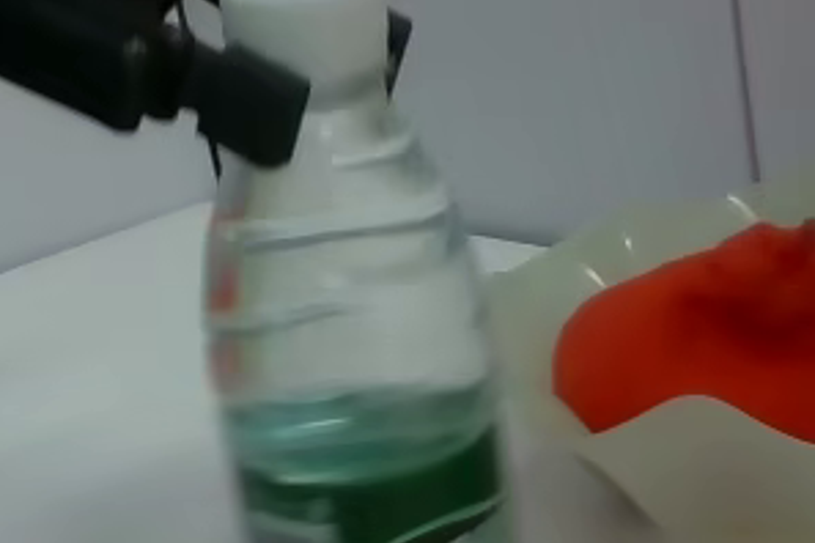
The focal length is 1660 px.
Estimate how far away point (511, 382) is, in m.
0.476
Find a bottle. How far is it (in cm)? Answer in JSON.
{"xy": [344, 281], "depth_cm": 33.5}
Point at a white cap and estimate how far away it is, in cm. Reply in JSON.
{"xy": [314, 15], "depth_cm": 32.4}
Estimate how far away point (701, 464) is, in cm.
40.3
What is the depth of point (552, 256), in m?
0.538
